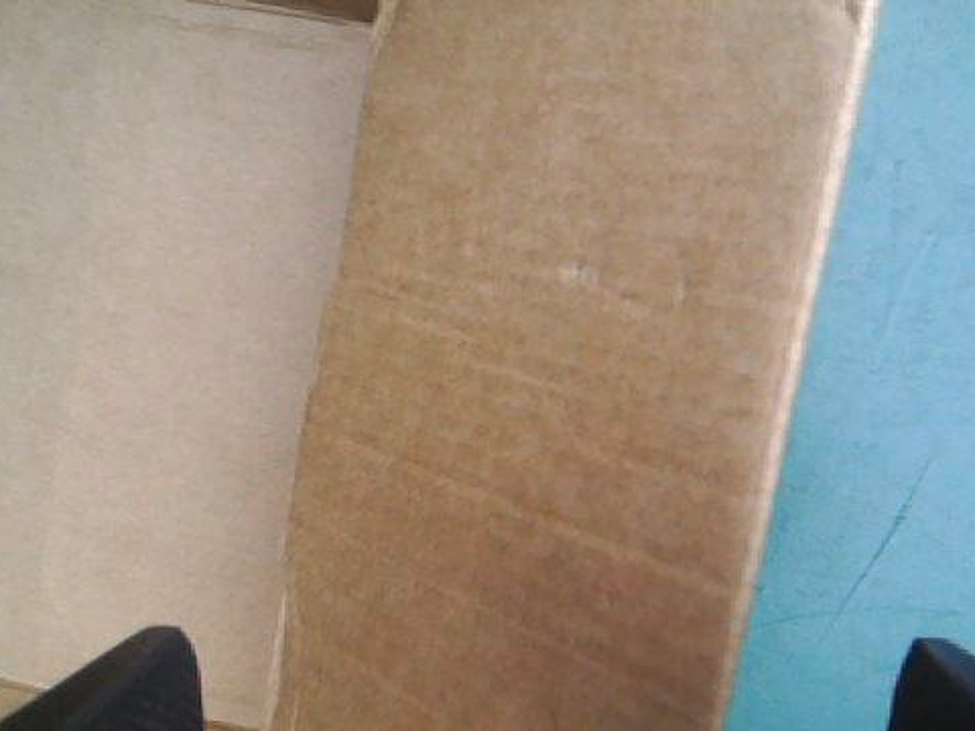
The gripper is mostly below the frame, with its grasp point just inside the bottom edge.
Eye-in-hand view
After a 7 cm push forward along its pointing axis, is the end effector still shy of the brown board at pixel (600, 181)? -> No.
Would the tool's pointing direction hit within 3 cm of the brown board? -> No.
